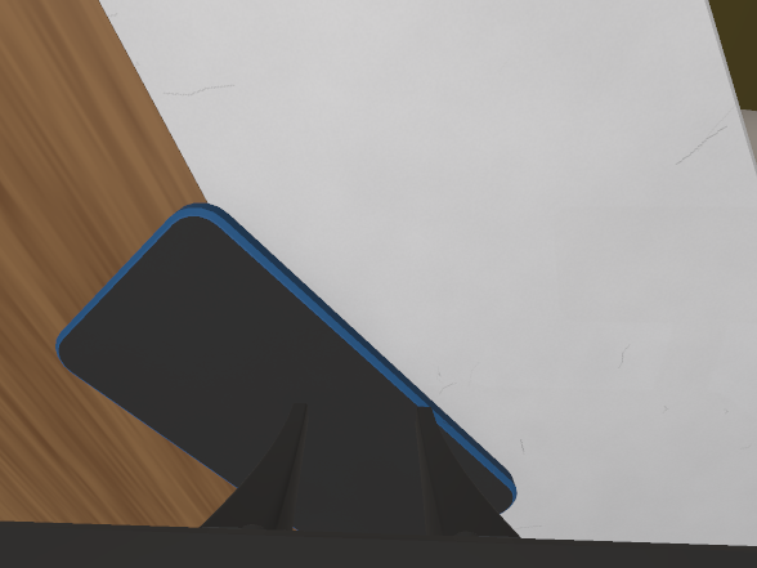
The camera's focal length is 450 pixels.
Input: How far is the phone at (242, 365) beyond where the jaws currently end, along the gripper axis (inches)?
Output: 0.7
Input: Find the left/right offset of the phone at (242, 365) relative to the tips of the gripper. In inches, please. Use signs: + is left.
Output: +1.5
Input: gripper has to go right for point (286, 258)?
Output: No
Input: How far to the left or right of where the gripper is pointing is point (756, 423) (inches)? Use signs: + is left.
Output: -5.5
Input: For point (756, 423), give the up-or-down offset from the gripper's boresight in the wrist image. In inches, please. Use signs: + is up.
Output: -1.1
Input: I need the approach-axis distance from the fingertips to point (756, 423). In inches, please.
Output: 1.2
